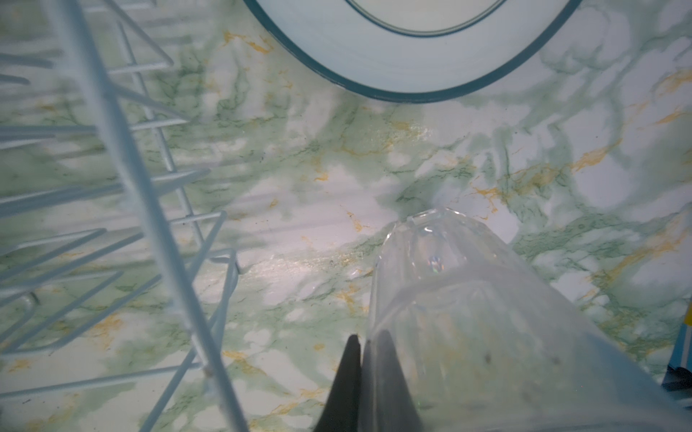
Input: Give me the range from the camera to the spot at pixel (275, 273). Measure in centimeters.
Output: 18.5
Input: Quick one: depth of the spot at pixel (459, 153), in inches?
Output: 6.6
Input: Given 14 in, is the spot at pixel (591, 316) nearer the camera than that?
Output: yes
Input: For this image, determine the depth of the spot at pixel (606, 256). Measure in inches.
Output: 7.8
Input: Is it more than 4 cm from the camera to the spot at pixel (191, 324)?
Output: yes
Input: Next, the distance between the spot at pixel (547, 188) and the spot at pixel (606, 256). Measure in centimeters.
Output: 8.5
